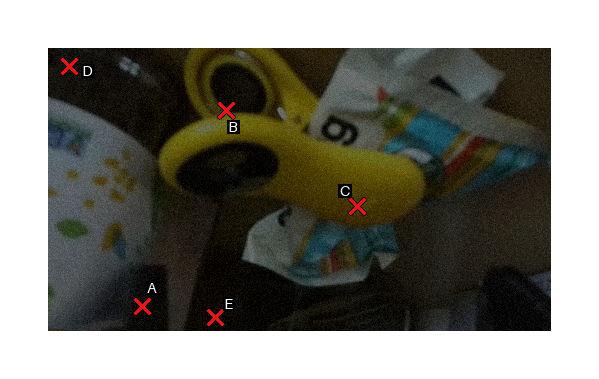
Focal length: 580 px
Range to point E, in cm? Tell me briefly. It's 28.3 centimeters away.
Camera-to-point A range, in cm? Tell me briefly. Roughly 12.7 centimeters.
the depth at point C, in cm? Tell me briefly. Roughly 15.8 centimeters.
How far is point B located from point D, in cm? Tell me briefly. Just about 4.3 centimeters.
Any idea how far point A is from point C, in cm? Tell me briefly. roughly 6.3 centimeters
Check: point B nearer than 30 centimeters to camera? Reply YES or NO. YES
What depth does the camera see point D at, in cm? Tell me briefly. Depth: 14.8 centimeters.
